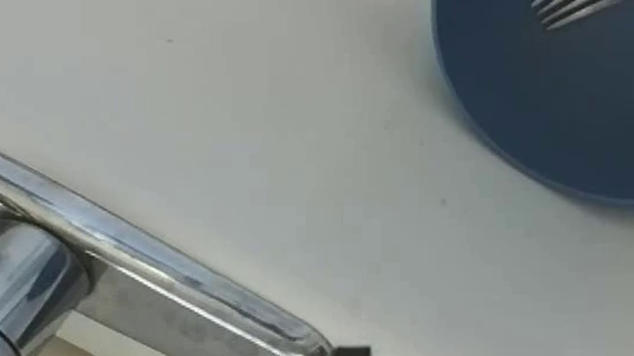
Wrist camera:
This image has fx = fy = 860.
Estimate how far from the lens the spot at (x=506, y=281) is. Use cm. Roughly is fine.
The depth is 40cm.
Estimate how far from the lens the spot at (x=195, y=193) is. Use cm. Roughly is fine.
The depth is 37cm.
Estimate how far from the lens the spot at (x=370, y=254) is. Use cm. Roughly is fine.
The depth is 38cm.
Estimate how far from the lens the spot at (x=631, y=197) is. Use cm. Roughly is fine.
The depth is 39cm.
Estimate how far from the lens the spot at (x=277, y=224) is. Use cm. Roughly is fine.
The depth is 37cm.
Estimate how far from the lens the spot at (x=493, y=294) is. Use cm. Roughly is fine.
The depth is 39cm.
